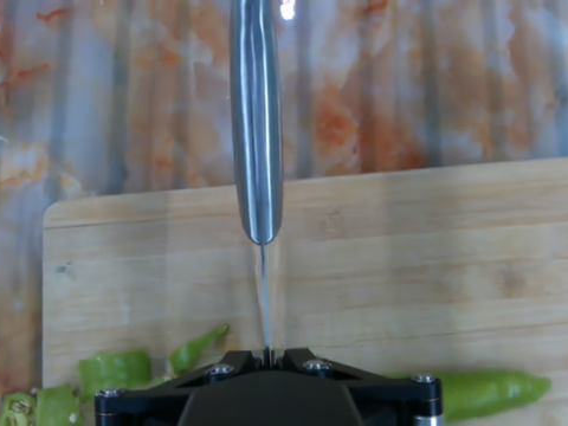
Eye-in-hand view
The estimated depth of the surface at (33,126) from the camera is 35 cm.
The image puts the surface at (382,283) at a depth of 30 cm.
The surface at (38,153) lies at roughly 35 cm from the camera.
